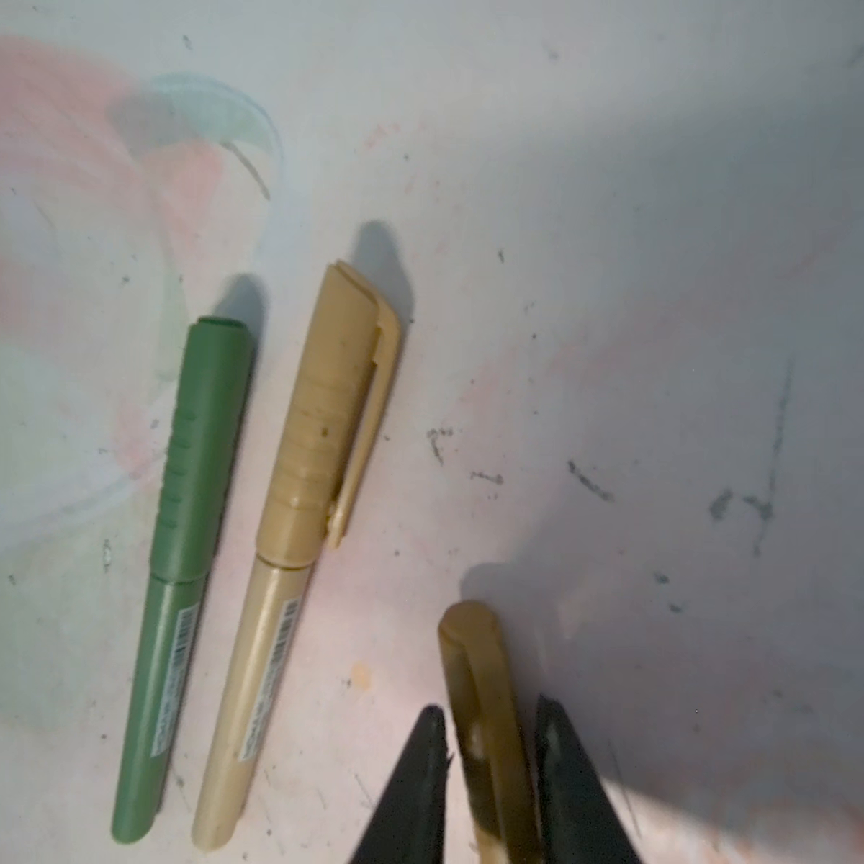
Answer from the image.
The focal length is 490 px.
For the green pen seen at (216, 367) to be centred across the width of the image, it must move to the right.
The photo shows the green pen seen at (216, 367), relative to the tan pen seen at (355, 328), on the left.
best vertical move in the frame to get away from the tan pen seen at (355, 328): down
